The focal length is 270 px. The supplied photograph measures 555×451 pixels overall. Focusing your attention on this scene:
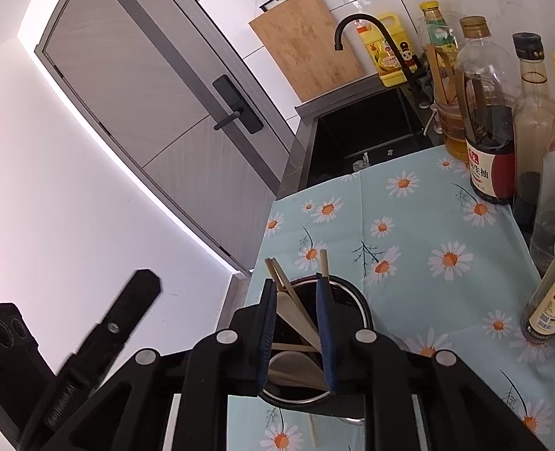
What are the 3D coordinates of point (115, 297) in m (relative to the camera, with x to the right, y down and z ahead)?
(-0.861, 0.377, 1.179)

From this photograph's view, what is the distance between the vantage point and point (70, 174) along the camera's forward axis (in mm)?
1070

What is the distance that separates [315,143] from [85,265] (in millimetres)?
1218

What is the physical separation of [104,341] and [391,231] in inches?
15.30

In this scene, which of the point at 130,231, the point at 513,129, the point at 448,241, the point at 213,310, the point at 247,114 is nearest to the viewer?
the point at 513,129

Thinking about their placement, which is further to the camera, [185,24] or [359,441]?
[185,24]

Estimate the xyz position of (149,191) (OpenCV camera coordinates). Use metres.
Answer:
(-0.770, -0.200, 1.456)

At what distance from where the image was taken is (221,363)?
0.235ft

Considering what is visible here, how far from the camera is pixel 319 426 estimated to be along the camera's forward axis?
0.250 metres

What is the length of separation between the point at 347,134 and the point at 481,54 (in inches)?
27.69

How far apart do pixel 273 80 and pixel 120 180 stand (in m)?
1.039

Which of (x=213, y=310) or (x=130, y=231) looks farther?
(x=213, y=310)

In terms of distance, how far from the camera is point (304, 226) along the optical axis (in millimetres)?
517

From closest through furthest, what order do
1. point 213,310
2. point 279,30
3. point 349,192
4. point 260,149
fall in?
point 349,192 → point 279,30 → point 260,149 → point 213,310

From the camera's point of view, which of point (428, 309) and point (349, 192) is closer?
point (428, 309)

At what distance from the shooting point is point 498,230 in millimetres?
267

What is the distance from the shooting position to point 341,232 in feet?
1.470

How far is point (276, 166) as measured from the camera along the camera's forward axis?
3.909 feet

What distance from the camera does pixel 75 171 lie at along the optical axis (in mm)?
1096

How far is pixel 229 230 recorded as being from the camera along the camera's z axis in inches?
63.23

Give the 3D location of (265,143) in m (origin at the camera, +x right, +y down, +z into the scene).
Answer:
(-0.053, -0.351, 1.112)

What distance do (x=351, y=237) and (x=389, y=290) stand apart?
126 mm

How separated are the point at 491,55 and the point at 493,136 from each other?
103mm
